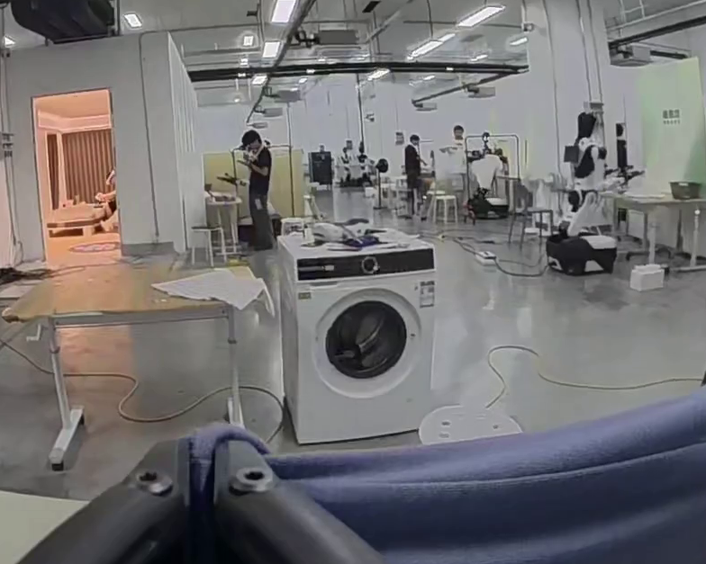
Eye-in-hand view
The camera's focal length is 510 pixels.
Checking: how far is pixel 450,112 from my camera right now, in meters?
Answer: approximately 8.35 meters
Which is farther out, pixel 36,201 or pixel 1,456?
Answer: pixel 36,201
Is pixel 622,375 nearer to the camera than pixel 203,357, or the other way round?
Answer: pixel 622,375
Figure out whether pixel 505,261 or pixel 142,358 is nearer the camera.
Answer: pixel 142,358
